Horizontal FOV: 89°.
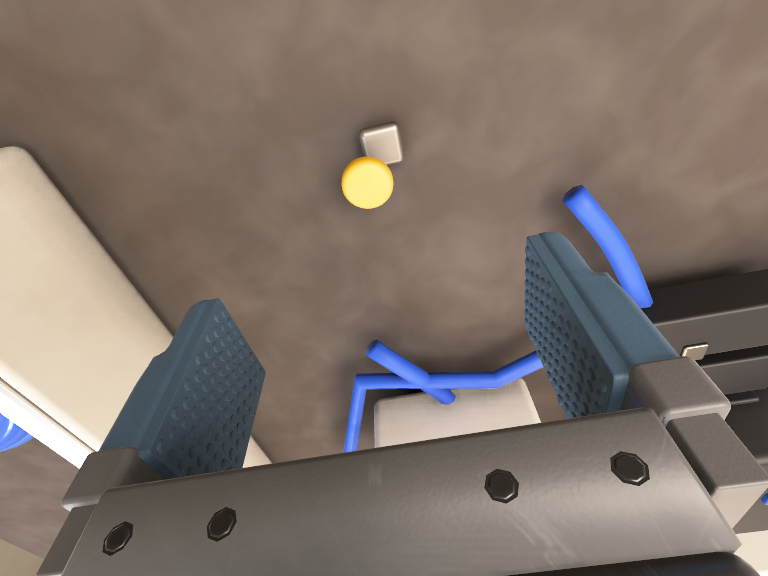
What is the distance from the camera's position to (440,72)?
9.20 inches

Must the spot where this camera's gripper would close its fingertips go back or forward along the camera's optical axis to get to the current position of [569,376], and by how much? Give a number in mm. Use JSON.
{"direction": "back", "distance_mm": 33}

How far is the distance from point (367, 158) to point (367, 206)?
0.096ft

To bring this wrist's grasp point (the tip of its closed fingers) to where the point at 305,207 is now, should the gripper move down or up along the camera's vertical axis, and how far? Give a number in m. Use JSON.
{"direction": "up", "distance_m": 0.066}

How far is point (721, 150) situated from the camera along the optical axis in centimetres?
27.0

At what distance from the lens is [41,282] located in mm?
240

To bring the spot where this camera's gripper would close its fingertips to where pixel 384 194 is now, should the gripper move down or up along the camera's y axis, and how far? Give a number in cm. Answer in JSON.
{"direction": "up", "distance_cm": 6.6}

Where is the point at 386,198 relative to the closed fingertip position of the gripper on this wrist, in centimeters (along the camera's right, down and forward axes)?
(0.3, -6.4, 11.5)

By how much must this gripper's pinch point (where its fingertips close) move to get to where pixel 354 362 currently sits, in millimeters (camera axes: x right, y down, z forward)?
(-28, 66, 259)

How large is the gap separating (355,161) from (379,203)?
2.9 centimetres

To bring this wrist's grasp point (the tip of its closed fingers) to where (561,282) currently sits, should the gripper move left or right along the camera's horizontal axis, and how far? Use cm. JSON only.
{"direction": "right", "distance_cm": 4.5}

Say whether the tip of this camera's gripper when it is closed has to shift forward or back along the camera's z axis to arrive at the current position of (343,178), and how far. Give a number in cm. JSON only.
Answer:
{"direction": "forward", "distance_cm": 10.7}

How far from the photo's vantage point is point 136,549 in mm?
61

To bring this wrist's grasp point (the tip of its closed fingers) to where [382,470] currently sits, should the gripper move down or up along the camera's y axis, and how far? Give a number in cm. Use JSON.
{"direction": "down", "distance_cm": 2.1}

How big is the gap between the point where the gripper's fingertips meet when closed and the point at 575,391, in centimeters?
6.2

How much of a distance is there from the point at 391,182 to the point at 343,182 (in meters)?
0.029

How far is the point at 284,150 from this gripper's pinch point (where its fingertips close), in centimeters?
17.3

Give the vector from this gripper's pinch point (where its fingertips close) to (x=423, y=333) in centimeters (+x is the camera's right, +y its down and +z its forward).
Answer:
(3.8, 3.5, 23.7)

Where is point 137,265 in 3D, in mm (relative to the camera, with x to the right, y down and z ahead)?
(-194, -18, 310)

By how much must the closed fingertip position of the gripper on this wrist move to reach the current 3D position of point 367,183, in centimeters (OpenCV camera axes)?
(-0.9, -7.1, 10.8)
